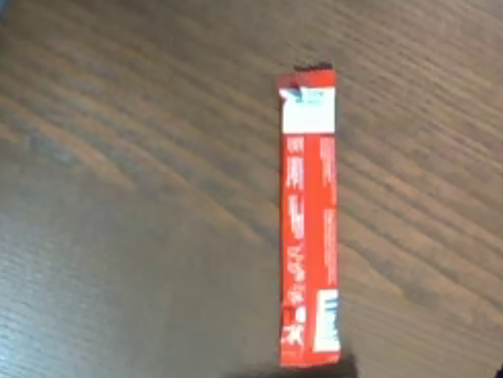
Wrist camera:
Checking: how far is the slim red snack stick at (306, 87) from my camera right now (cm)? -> 36.1 cm.
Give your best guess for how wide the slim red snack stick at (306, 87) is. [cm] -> 2.9 cm.
